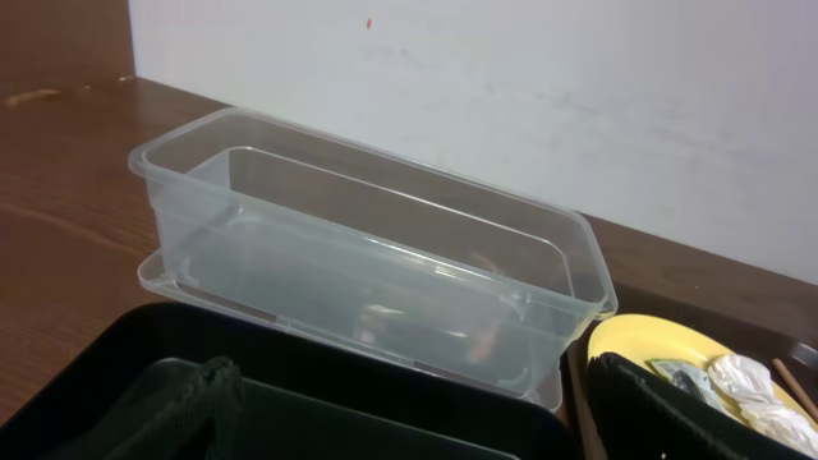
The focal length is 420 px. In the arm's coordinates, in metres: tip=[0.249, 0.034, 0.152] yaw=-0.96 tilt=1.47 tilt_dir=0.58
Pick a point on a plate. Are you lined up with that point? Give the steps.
Plate: pixel (642, 339)
Where the gripper would land if lowered vertically: below the picture
Error right in the picture ~ 0.253 m
Error up in the picture ~ 0.203 m
Picture right, in the arm's axes = (cos(yaw), sin(yaw)) = (cos(-0.96), sin(-0.96)) = (0.574, -0.819)
Picture up, in the arm's axes = (-sin(yaw), cos(yaw)) = (0.819, 0.574)
Move = error right * picture right + error up * picture up = 0.253 * (0.574, -0.819) + 0.203 * (0.819, 0.574) = (0.311, -0.091) m
Target = tip + move = (0.249, 0.034) + (0.311, -0.091) = (0.560, -0.057) m
Length of the move = sqrt(0.311**2 + (-0.091)**2) = 0.324 m
Lined up (within 0.02 m)? 0.324 >= 0.02, so no
